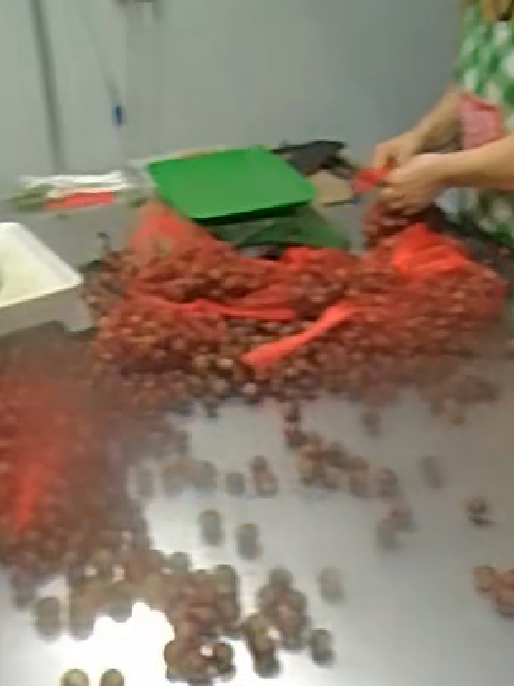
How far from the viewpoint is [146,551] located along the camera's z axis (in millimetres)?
929

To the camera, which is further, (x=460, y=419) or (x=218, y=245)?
(x=218, y=245)

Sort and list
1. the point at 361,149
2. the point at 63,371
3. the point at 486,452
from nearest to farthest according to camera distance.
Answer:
the point at 486,452 → the point at 63,371 → the point at 361,149

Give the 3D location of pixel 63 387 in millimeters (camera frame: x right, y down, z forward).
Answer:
(-233, 54, 1216)

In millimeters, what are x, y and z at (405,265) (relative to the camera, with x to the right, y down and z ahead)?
(202, -105, 1345)

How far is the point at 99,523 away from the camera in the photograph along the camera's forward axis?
96.5 centimetres

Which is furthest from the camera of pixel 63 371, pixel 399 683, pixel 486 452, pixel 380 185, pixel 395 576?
pixel 380 185

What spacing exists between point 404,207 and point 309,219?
144 millimetres

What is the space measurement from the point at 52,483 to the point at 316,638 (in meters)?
0.335

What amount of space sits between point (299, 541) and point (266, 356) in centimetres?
31.9

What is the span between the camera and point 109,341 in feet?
4.153

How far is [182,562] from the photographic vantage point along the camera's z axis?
3.002ft

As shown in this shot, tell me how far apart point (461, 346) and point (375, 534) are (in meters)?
0.350

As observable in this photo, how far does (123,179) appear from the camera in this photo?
5.727ft

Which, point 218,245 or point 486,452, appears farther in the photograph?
point 218,245

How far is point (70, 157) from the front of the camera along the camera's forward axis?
1.994 m

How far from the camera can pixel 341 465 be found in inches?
40.22

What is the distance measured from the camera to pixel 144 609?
87.2cm

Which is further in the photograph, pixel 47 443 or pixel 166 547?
pixel 47 443

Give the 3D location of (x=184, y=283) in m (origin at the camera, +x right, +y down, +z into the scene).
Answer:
(-0.094, -0.077, 1.291)

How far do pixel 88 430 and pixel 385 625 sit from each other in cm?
42.6

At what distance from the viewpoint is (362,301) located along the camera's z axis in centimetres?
126.0

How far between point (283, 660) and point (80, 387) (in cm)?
50.7
